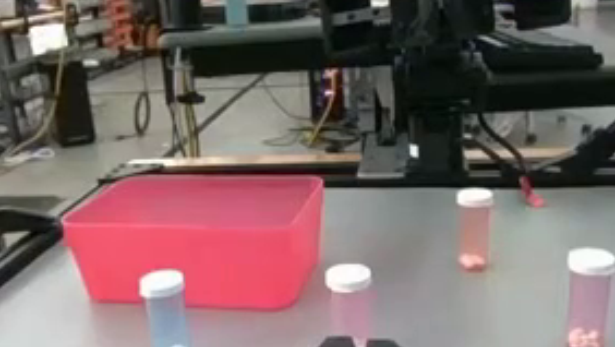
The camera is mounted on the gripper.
The spot at (269,297) or the spot at (14,177), which one's closer?
A: the spot at (269,297) B: the spot at (14,177)
A

The spot at (94,7) or the spot at (310,317), which one's closer?
A: the spot at (94,7) B: the spot at (310,317)
B

The spot at (155,258) or the spot at (27,73), which one's closer?
A: the spot at (27,73) B: the spot at (155,258)
B

how far away is the spot at (107,136) from the camera in this shot
A: 355 cm B: 696 cm
A

I'd like to know the distance between the spot at (310,317) and the spot at (94,7).
A: 235 cm B: 423 cm
B

how far between the spot at (155,258) and the spot at (14,177)
A: 144 cm B: 274 cm
B

